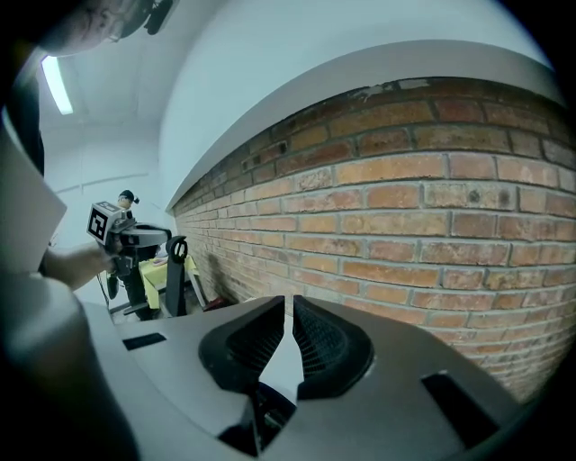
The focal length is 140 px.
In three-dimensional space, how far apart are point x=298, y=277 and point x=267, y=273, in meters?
0.161
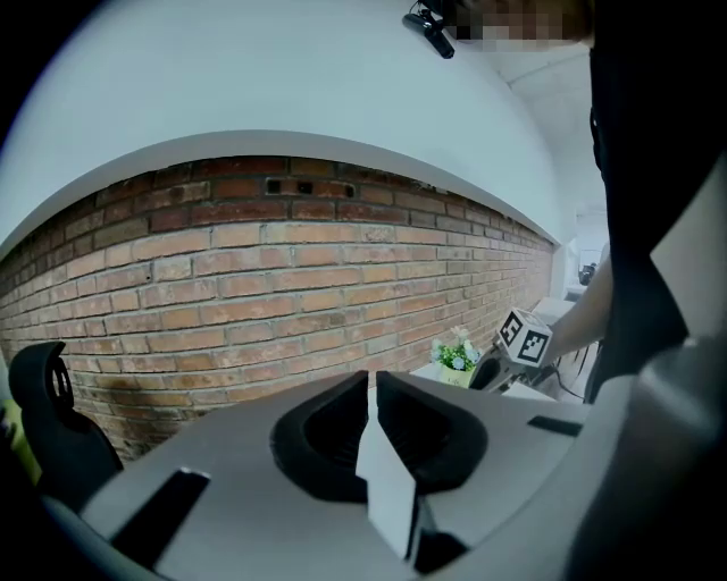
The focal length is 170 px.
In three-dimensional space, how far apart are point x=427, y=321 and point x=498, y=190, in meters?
0.605
